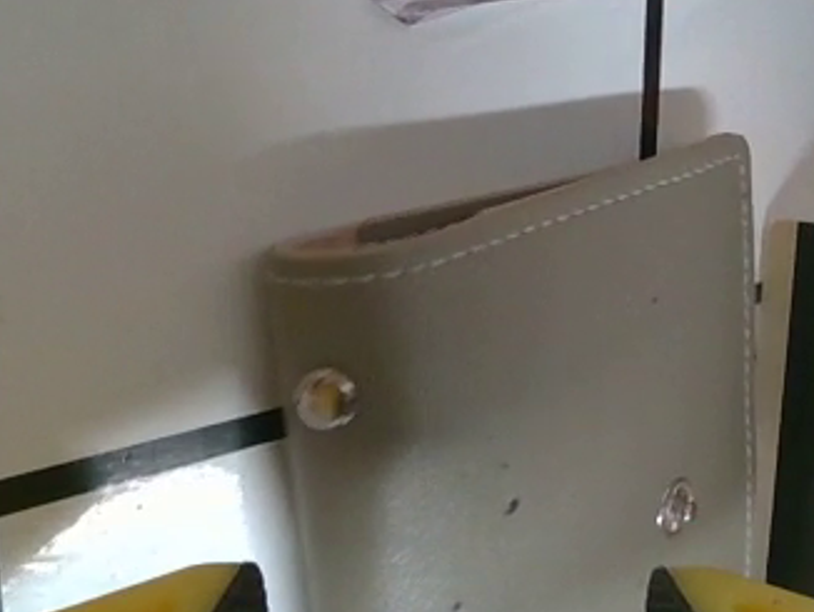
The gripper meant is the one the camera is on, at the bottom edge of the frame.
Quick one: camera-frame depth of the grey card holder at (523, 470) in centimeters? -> 12.7
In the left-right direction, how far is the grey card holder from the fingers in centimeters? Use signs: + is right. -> 0.9
